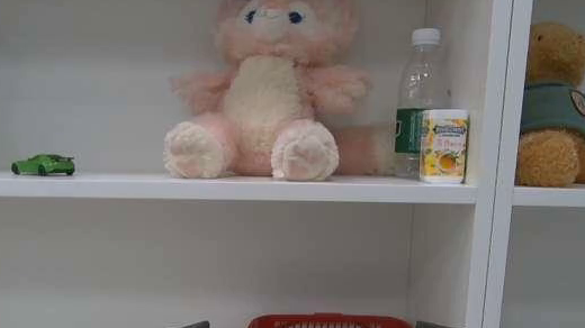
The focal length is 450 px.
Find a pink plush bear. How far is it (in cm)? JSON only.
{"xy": [269, 78], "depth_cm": 54.9}
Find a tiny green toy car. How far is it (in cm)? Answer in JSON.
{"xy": [43, 165], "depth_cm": 50.5}
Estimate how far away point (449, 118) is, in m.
0.48
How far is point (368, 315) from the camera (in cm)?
73.2
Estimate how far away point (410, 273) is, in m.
0.71
